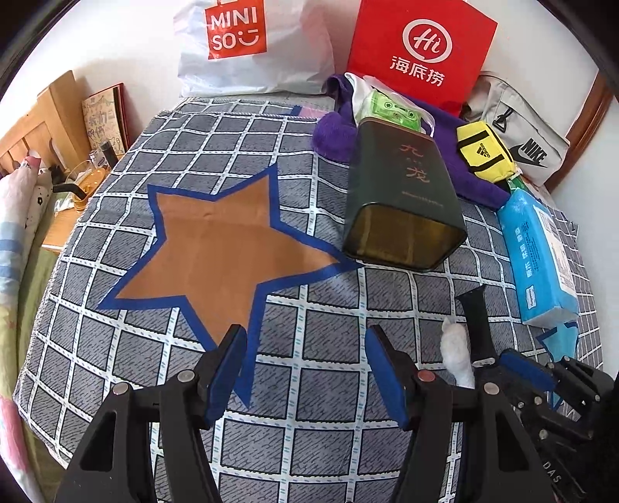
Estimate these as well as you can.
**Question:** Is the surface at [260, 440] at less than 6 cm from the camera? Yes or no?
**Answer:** No

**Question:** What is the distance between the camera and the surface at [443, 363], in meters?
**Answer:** I'd estimate 0.139 m.

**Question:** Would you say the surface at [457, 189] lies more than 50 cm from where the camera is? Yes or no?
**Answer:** No

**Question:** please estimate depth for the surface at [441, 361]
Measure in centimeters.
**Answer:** It's about 14.8 cm away.

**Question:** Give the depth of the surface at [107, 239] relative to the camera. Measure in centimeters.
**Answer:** 15.3 cm, roughly.

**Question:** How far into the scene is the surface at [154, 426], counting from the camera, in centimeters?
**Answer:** Estimated at 10.5 cm.

